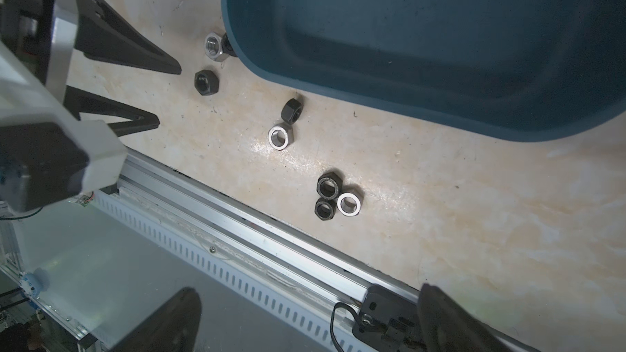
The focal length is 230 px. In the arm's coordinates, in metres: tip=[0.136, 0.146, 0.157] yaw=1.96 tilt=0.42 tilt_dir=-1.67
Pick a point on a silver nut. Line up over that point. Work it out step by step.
Silver nut: pixel (215, 53)
Going straight down, the gripper lands at: (368, 173)
Error right in the image ≈ -0.170 m
Error up in the image ≈ 0.111 m
Image right, in the arm's axes = (cos(yaw), sin(yaw)) = (cos(1.96), sin(1.96)) = (-0.379, 0.925)
Image up, in the arm's axes = (-sin(yaw), cos(yaw)) = (-0.925, -0.379)
Move = error right × image right + error up × image up = -0.170 × (-0.379, 0.925) + 0.111 × (-0.925, -0.379) = (-0.038, -0.199) m
Target = tip + move = (0.136, 0.146) + (-0.038, -0.199) = (0.098, -0.053) m
Length of the move = √((-0.038)² + (-0.199)²) = 0.203 m
Already lined up (within 0.02 m)? 0.203 ≥ 0.02, so no
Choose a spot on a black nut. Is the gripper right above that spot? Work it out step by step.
Black nut: pixel (205, 81)
Going straight down, the gripper lands at: (368, 173)
Error right in the image ≈ -0.186 m
Error up in the image ≈ 0.083 m
Image right, in the arm's axes = (cos(yaw), sin(yaw)) = (cos(1.96), sin(1.96)) = (-0.379, 0.925)
Image up, in the arm's axes = (-sin(yaw), cos(yaw)) = (-0.925, -0.379)
Move = error right × image right + error up × image up = -0.186 × (-0.379, 0.925) + 0.083 × (-0.925, -0.379) = (-0.006, -0.204) m
Target = tip + move = (0.136, 0.146) + (-0.006, -0.204) = (0.130, -0.058) m
Length of the move = √((-0.006)² + (-0.204)²) = 0.204 m
Lined up (within 0.02 m)? 0.204 ≥ 0.02, so no
